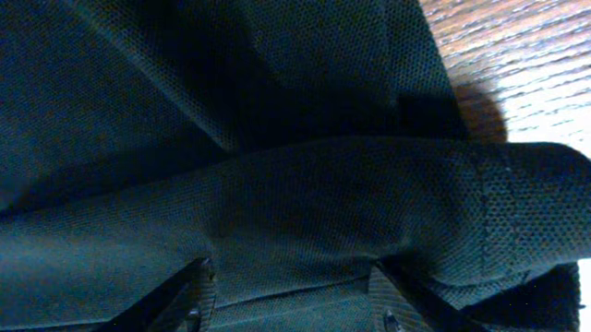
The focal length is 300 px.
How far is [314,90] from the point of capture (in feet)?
0.26

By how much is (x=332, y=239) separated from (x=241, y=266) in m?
0.03

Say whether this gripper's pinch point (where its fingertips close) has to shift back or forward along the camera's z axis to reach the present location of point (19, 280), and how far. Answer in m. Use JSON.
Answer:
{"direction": "forward", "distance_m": 0.034}

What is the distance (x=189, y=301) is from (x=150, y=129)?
0.05 metres

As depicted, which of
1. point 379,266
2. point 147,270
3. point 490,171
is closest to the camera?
point 490,171

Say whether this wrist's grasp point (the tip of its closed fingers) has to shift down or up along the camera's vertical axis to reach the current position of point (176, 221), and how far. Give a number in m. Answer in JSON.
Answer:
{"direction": "up", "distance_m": 0.017}

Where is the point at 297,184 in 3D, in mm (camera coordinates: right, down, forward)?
(1, 5, 79)

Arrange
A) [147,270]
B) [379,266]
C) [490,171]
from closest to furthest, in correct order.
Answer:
[490,171], [379,266], [147,270]

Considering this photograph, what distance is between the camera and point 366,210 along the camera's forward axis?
7.5 centimetres

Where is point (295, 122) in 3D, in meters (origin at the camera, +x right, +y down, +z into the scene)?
(0.001, -0.012, 0.085)

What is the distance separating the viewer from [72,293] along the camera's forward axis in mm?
128

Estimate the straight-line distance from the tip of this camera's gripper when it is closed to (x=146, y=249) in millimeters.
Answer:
52

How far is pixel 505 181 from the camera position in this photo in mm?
64

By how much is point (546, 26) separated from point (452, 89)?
2.2 centimetres

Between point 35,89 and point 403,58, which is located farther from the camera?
point 35,89

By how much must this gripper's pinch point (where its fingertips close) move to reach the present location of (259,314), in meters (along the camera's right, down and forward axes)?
(-0.012, 0.019, 0.014)

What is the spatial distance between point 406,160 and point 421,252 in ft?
0.08

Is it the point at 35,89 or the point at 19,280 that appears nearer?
the point at 35,89

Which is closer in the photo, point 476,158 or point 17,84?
point 476,158

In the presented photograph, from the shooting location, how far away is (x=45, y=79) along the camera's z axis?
93 mm

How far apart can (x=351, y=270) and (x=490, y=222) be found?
4.1 cm

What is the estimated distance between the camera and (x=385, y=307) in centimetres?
8.6

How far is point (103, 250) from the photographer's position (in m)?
0.11

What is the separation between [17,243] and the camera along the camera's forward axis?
0.12m

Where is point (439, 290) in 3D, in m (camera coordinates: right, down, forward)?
(0.039, 0.033, 0.079)

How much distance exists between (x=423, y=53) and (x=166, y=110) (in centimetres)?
7.3

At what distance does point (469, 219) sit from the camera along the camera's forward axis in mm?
66
